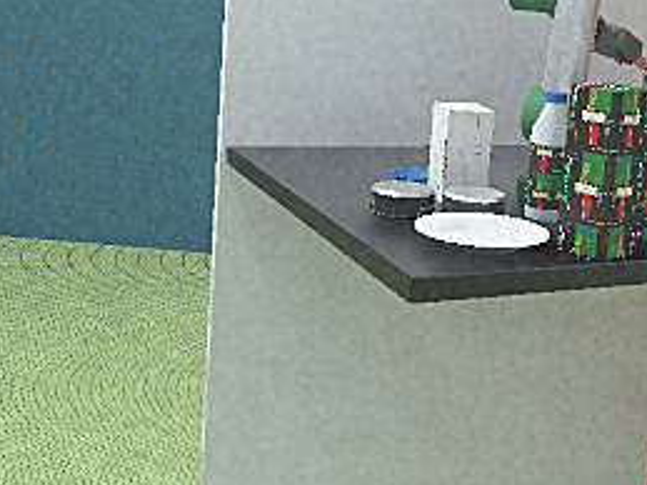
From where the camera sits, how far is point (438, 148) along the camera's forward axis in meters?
1.442

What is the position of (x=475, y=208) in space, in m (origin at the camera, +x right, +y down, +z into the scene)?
(0.196, -0.043, 1.306)

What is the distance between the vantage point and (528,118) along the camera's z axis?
1425 mm

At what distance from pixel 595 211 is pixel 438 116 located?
0.349 metres

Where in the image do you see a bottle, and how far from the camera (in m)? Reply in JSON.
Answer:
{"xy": [548, 158], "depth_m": 1.334}

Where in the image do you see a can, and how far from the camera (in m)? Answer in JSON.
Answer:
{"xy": [400, 198], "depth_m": 1.312}

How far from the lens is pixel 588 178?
1.166 m

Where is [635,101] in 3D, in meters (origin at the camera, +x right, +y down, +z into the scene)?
(0.362, -0.162, 1.142)

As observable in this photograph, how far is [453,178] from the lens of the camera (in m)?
1.417

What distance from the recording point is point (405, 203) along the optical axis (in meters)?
1.314

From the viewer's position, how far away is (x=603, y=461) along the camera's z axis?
2.233 metres

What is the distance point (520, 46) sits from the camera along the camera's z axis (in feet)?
6.212

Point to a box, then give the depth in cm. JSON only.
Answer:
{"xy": [460, 146], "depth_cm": 140.6}

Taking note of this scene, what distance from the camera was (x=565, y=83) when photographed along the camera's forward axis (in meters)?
1.406
